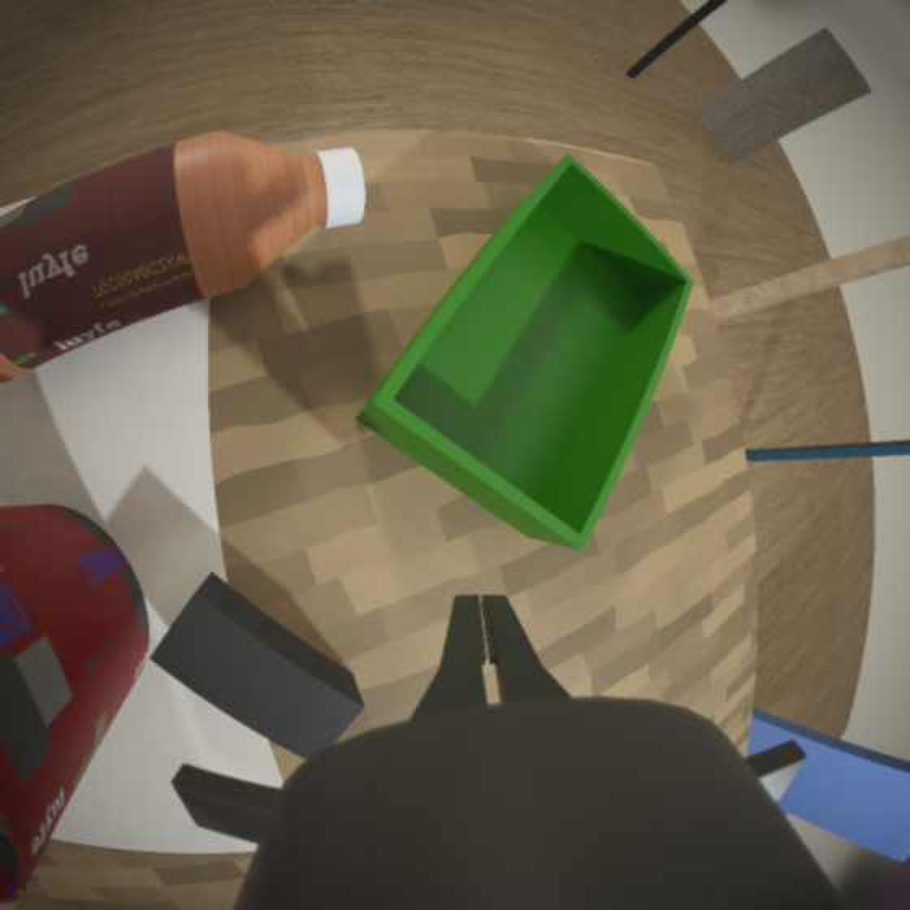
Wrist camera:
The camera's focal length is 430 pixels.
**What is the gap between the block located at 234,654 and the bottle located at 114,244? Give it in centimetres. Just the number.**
9.1

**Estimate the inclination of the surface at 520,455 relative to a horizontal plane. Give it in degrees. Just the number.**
0

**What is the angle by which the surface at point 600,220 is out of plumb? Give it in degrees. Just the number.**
0

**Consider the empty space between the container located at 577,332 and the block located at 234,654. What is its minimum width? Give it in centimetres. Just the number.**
8.1

